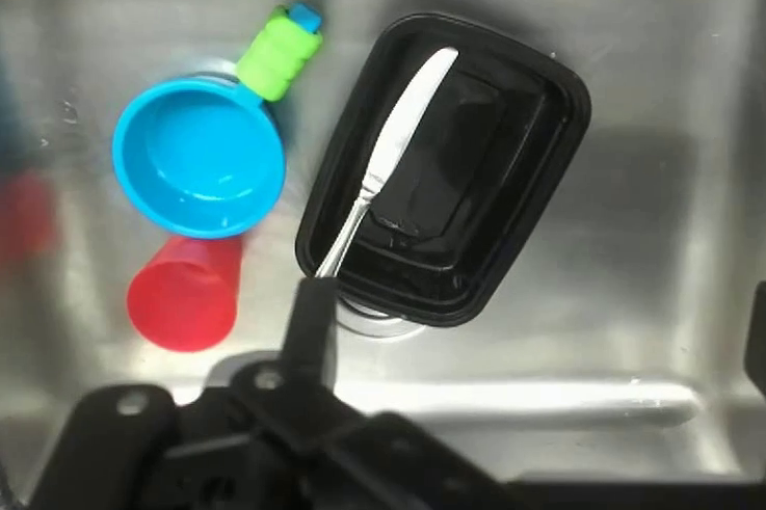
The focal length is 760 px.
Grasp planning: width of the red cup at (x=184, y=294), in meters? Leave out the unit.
0.079
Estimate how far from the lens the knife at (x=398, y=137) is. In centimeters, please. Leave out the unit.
55.1
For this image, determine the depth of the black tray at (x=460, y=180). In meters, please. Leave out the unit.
0.578
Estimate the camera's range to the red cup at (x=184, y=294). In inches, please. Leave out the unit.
21.8
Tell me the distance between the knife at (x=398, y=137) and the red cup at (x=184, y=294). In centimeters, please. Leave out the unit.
19.3
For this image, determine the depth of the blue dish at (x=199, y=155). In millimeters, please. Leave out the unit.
560
